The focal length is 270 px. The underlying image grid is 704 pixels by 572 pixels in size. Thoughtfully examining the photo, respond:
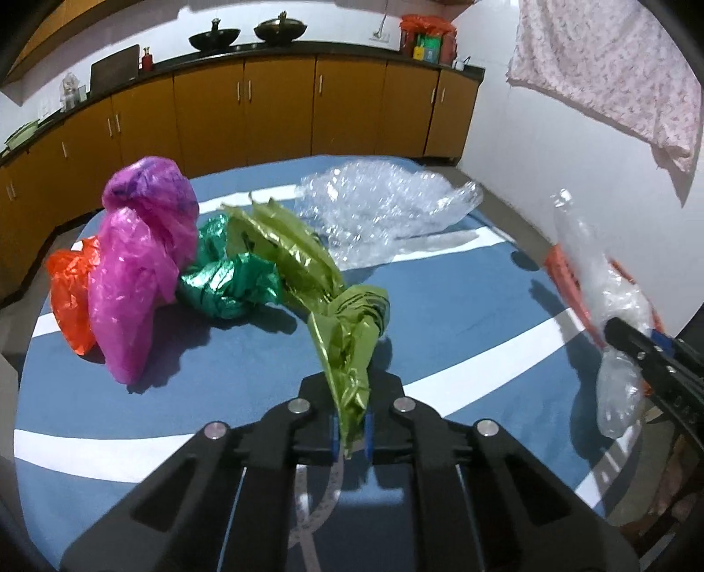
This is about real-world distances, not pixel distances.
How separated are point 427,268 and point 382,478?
16.8cm

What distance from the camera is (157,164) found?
0.116m

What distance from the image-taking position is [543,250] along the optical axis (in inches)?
47.29

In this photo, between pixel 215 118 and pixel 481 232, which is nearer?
pixel 481 232

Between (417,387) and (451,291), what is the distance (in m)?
0.091

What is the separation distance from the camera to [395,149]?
161.7cm

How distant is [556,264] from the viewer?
0.257 metres

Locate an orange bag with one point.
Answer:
(71, 291)

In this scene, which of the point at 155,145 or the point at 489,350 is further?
the point at 155,145

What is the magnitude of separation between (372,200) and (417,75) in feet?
5.386

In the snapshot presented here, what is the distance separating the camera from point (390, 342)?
172 mm

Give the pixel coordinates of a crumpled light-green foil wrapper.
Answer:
(348, 339)

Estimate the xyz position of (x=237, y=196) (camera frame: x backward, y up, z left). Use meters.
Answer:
(-0.290, 0.107, 0.134)

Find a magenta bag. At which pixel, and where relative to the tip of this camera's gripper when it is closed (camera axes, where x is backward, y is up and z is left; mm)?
(141,264), offset (21, 46, 108)

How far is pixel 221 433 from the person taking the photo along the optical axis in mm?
62

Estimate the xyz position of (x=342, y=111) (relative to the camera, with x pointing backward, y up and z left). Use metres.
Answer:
(-1.319, 1.009, 0.045)

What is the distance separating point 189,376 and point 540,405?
0.754ft

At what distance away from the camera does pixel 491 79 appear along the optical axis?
4.066ft

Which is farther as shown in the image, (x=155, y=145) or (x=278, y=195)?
(x=155, y=145)

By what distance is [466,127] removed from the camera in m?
1.608
